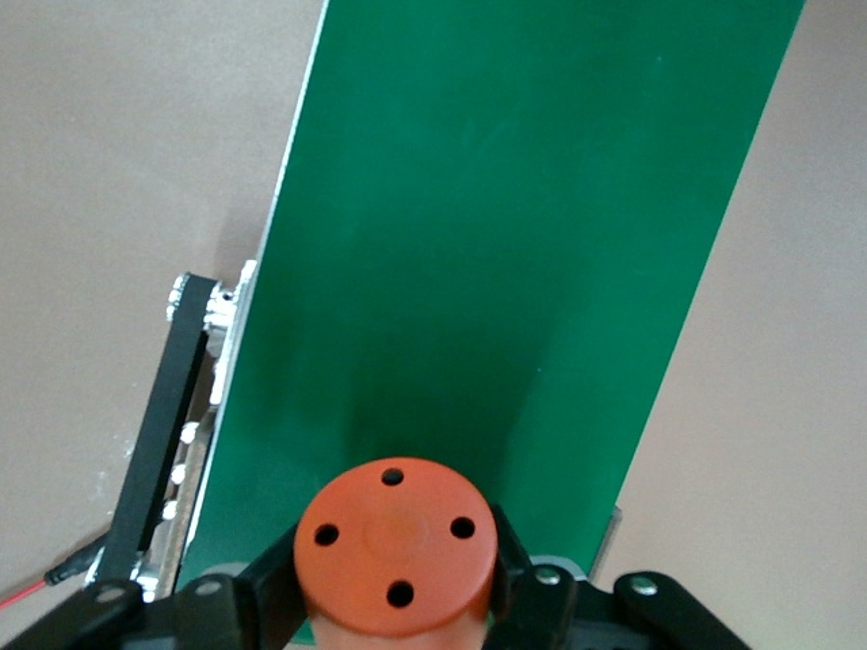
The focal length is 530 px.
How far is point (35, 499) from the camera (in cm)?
22.4
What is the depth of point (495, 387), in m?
0.182
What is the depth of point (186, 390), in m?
0.182
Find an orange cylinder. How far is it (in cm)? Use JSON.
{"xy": [396, 542], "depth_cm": 12.1}
